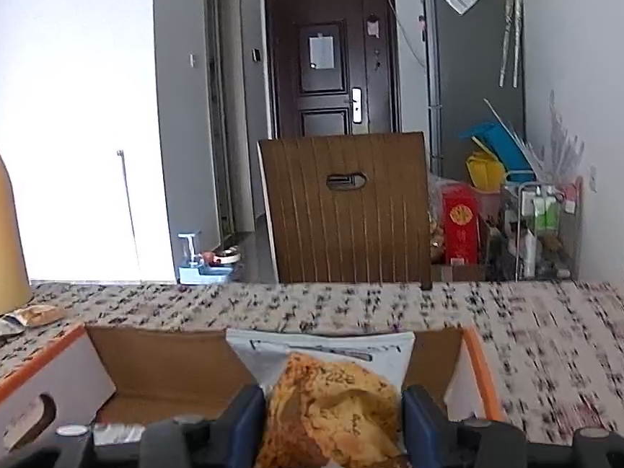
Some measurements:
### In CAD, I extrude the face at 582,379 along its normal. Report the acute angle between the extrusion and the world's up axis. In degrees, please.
0°.

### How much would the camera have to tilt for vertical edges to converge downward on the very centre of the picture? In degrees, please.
77°.

